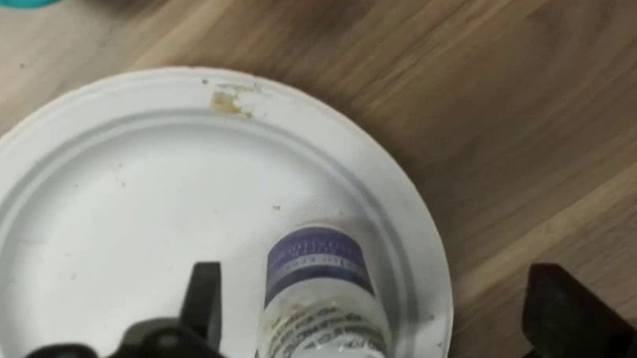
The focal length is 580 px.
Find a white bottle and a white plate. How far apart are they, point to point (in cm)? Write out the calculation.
White bottle: pixel (323, 322), depth: about 17.7 cm
White plate: pixel (115, 208), depth: about 24.7 cm
Gap across the image: about 8.9 cm
Depth gap = 24.7 - 17.7 = 7.0 cm
Straight-line distance = sqrt(gap across the image^2 + depth gap^2) = sqrt(8.9^2 + 7.0^2) = 11.3 cm
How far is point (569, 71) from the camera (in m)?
0.227
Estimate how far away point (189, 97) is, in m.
0.213
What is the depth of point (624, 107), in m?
0.230
